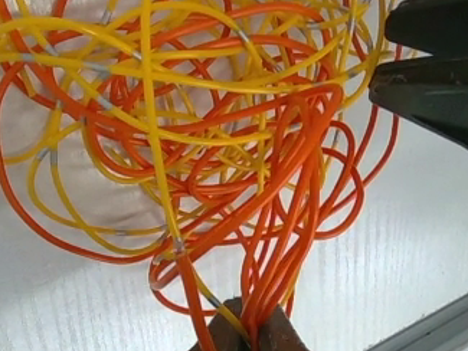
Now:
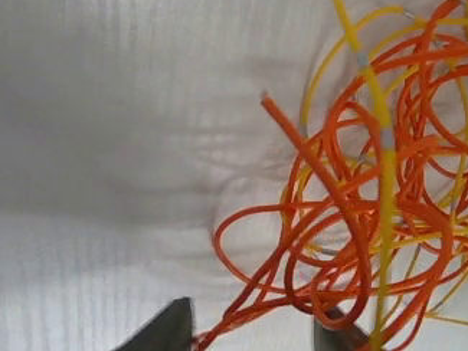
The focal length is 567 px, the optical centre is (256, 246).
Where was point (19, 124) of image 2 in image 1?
out of view
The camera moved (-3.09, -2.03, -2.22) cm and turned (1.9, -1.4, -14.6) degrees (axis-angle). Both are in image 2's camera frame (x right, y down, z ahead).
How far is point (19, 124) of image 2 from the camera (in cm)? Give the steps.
Same point in image 1: out of view, so can't triangulate
Depth ≈ 12.4 cm
